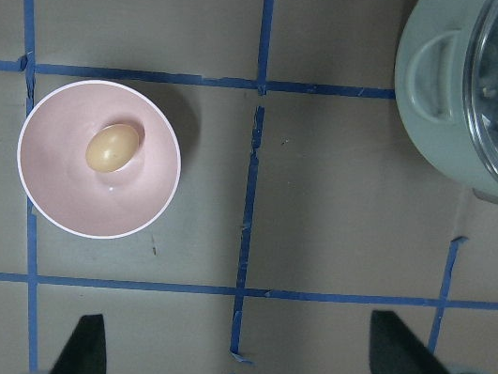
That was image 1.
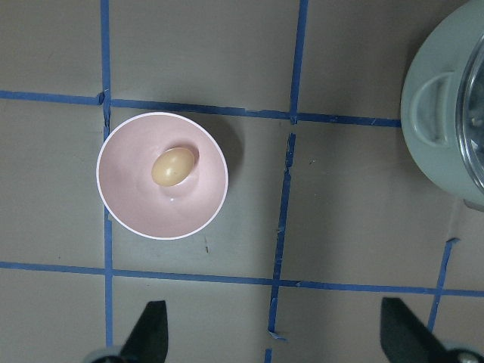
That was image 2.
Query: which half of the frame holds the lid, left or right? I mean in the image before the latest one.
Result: right
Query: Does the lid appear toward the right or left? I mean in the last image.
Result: right
